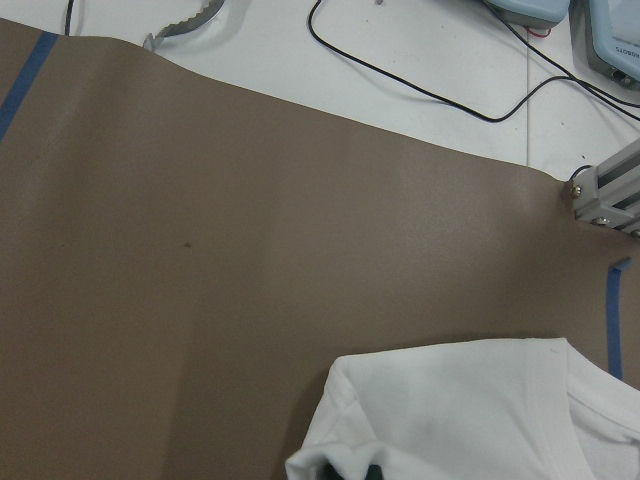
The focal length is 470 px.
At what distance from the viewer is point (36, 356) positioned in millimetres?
228

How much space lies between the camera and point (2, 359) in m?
0.224

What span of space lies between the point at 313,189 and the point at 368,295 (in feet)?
0.247

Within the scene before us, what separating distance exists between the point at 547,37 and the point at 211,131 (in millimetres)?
464

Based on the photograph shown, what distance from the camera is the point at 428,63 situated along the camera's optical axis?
49.9 cm

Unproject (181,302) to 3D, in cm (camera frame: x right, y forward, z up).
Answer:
(-7.5, 25.2, -3.2)

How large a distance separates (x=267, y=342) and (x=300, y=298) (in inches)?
1.24

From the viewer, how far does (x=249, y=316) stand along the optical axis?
0.258m

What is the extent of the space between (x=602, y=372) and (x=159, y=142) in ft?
1.019

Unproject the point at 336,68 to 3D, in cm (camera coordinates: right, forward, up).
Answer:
(1.6, 46.8, 17.5)

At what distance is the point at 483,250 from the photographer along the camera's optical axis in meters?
0.306

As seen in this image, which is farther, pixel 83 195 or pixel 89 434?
pixel 83 195

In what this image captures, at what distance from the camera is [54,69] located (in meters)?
0.286

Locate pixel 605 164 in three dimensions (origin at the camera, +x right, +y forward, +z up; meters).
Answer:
(0.189, 0.308, 0.052)

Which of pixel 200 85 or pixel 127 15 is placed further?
pixel 127 15

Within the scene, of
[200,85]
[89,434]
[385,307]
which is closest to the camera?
[89,434]

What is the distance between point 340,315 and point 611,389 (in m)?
0.178

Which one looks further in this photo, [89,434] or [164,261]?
[164,261]

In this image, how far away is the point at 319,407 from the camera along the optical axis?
0.248m

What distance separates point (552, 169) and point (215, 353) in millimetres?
404

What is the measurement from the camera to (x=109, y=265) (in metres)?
0.251

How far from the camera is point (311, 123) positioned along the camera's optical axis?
0.313 meters

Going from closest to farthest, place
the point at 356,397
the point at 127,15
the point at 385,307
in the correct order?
the point at 356,397 < the point at 385,307 < the point at 127,15
